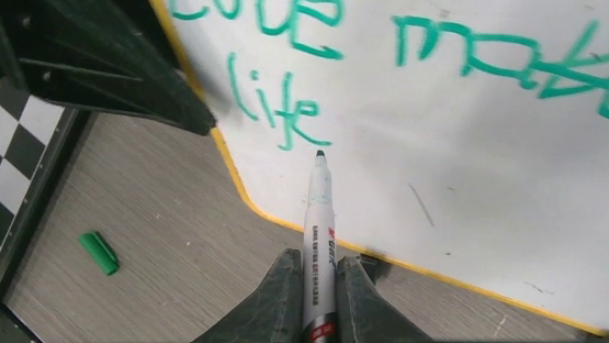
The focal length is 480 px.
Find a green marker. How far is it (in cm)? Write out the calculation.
Position in the image: (99, 251)
Opposite edges: (86, 233), (115, 271)
Apparent size = √((115 - 86)² + (271 - 233)²) = 48 px
Actual size ≈ 4.1 cm
Depth = focal length · actual size / apparent size = 480 · 4.1 / 48 = 41.0 cm
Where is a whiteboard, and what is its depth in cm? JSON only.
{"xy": [539, 86], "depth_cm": 15.2}
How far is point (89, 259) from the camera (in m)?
0.41
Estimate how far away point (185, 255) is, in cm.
37.3
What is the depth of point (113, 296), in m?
0.40
